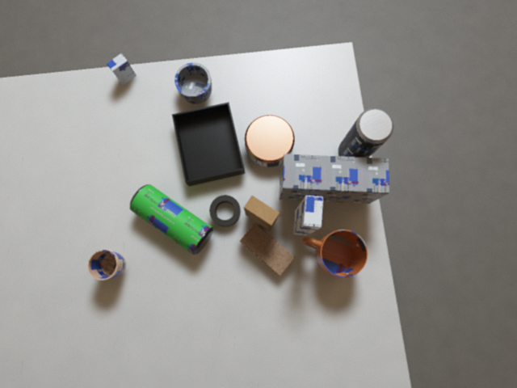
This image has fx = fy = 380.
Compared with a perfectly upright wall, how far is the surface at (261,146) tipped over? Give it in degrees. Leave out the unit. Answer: 90
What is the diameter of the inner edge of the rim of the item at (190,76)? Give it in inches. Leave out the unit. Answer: 2.1
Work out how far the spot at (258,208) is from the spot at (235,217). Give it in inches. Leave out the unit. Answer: 3.2
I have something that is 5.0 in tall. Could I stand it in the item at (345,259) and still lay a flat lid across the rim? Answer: No.
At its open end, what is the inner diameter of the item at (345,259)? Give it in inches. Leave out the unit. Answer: 2.7
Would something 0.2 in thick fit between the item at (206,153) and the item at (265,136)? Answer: Yes.
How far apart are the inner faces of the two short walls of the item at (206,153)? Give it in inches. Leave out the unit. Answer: 4.6
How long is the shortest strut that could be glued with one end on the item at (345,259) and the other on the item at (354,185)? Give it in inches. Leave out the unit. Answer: 2.1
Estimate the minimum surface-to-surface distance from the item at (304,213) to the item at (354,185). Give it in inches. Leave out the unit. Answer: 0.7
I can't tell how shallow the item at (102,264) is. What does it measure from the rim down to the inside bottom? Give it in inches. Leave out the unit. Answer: 2.2
